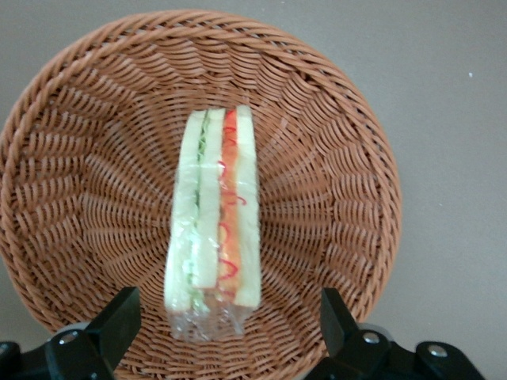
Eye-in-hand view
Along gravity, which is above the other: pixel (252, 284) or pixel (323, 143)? pixel (252, 284)
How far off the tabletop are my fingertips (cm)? 11.7
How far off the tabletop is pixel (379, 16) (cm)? 0.0
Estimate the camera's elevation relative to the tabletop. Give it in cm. 26.4
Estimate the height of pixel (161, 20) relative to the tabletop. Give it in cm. 5.7
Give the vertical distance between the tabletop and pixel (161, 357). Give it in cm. 4.0
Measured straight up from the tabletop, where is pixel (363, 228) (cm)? 3.8
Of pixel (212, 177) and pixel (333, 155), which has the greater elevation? pixel (212, 177)
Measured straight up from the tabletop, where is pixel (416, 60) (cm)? 0.0
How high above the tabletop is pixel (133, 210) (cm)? 1.9
